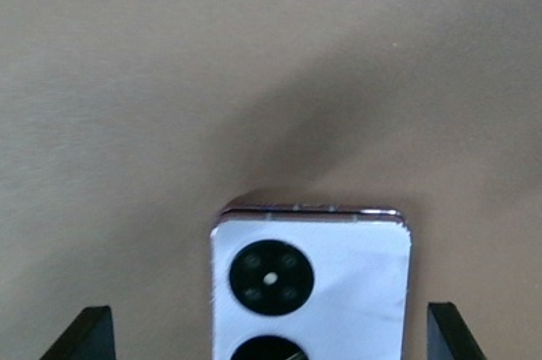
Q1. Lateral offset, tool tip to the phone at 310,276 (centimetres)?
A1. Best guess: 1.3 cm right.

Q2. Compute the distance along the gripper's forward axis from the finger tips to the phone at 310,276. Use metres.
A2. 0.029 m in the pointing direction.

